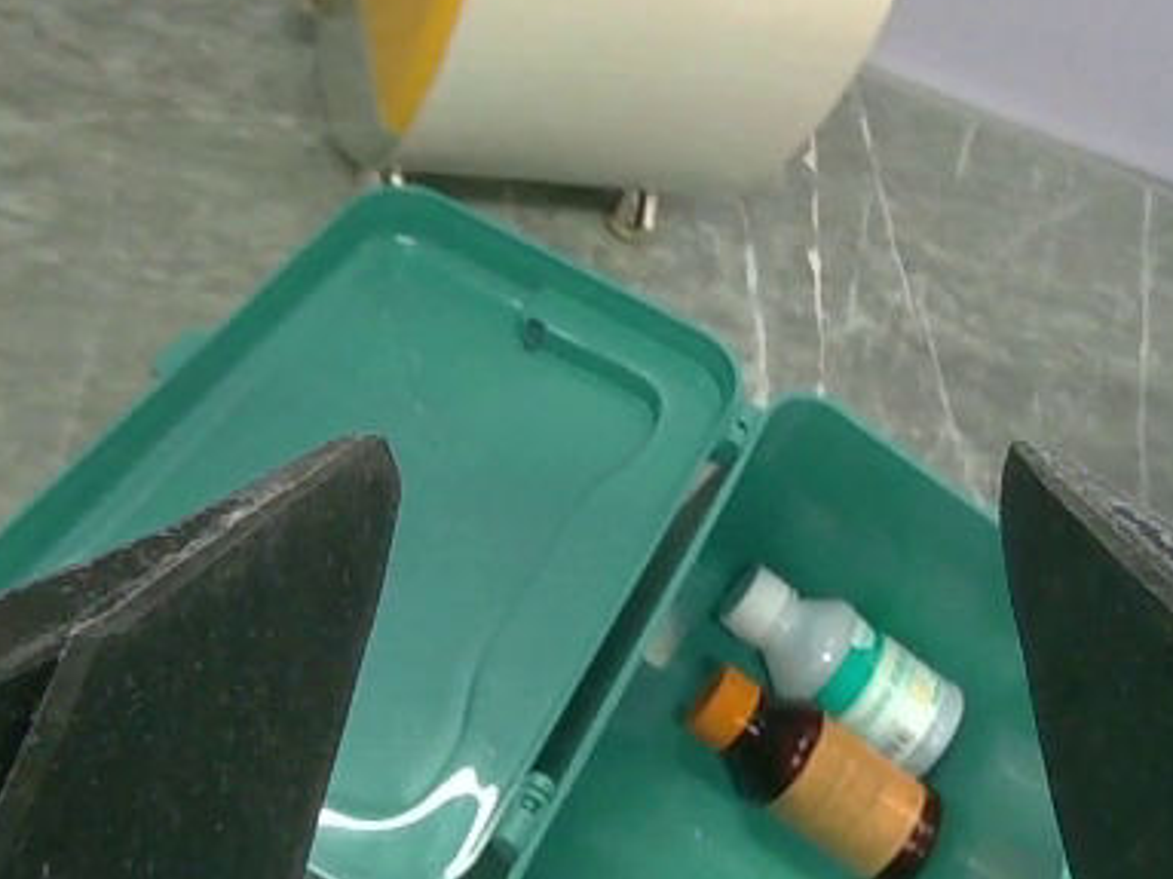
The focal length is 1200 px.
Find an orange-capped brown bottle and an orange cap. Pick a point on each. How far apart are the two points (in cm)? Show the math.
Orange-capped brown bottle: at (800, 764), depth ≈ 43.7 cm
Orange cap: at (727, 702), depth ≈ 44.4 cm
Gap in the image plane ≈ 3.4 cm
Depth gap = 44.4 − 43.7 = 0.7 cm
Distance = √(gap in the image plane² + depth gap²) = √(3.4² + 0.7²) = 3.5 cm
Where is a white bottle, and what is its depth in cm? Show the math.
Position in the image: (828, 656)
Opposite edges: (731, 599), (954, 733)
Span in the image = √((954 − 731)² + (733 − 599)²) = 260 px
Real span ≈ 10.3 cm
Depth = focal length × real span ÷ span in the image = 1200 × 10.3 ÷ 260 = 47.5 cm
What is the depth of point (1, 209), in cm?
45.7
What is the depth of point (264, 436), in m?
0.379
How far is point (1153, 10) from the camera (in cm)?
75.4
